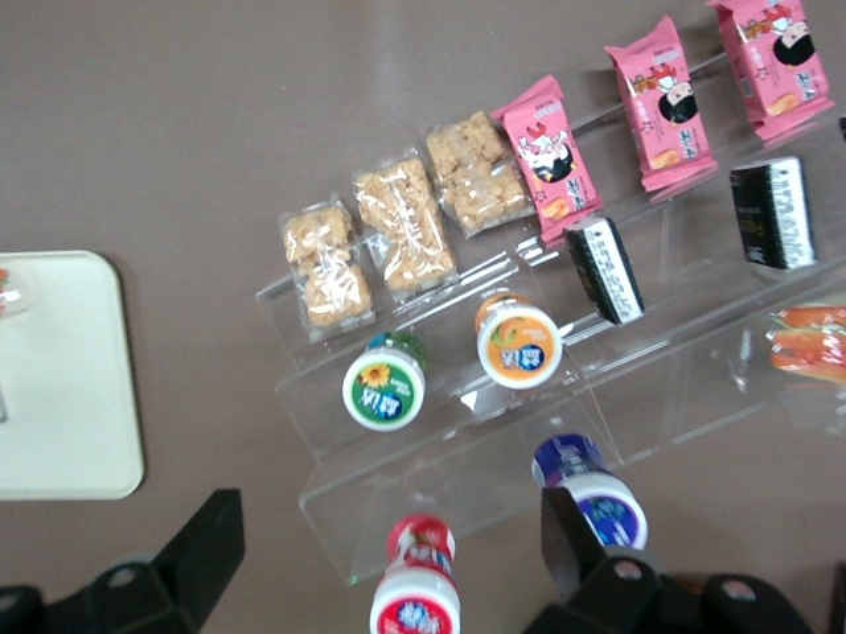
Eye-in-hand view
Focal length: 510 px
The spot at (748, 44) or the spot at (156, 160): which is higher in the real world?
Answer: spot at (748, 44)
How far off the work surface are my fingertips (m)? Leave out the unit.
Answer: 0.36
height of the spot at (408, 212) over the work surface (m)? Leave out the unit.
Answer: 0.05
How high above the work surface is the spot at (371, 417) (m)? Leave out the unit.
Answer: 0.17
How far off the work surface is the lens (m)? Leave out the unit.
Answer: 0.50
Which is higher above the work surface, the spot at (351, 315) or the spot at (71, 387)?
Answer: spot at (351, 315)
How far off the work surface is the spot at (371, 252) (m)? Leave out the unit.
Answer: 0.03
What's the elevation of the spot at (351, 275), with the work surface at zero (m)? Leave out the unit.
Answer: 0.05
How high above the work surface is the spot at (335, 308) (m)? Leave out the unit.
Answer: 0.05
